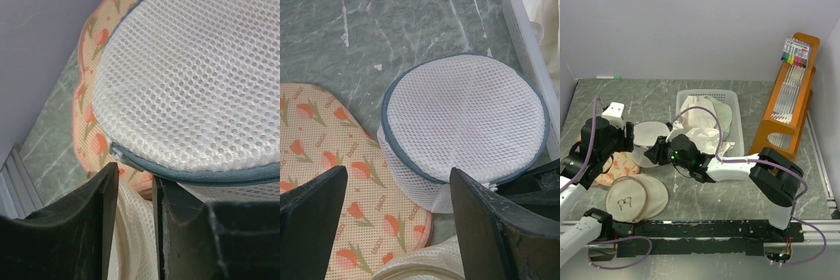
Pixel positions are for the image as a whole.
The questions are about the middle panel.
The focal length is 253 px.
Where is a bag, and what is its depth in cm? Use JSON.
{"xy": [464, 119], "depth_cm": 24.4}
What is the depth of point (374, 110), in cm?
38.6
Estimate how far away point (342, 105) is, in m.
0.356
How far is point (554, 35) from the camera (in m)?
0.314
